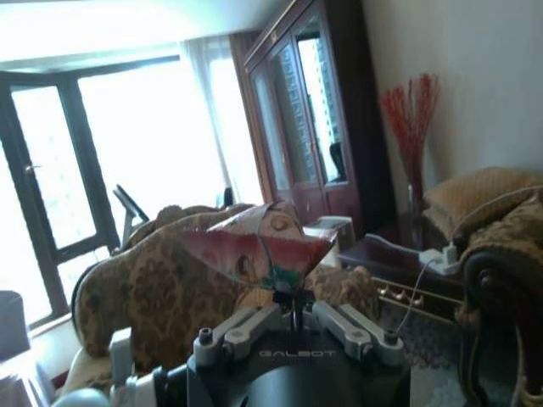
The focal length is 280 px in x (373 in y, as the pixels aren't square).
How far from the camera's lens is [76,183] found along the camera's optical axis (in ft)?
10.237

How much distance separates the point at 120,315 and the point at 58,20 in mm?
2315

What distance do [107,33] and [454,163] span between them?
328.8 centimetres

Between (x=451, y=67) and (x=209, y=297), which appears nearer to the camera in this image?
(x=209, y=297)

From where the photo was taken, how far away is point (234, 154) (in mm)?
3530

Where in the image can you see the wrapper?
[254,249]

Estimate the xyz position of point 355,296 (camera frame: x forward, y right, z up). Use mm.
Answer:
(1084, 320, -264)

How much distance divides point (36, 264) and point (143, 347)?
259.2 cm

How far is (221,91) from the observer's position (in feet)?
11.352

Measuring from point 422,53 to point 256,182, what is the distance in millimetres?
2175

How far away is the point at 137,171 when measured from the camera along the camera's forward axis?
3.277m

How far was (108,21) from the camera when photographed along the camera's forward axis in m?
2.623

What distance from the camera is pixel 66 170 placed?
3.083m

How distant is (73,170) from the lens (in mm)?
3103

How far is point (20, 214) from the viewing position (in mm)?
2908

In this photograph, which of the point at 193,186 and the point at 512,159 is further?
the point at 193,186

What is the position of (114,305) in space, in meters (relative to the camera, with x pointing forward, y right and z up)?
(1.267, -0.745, -0.344)

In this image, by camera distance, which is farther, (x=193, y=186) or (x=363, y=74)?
(x=193, y=186)
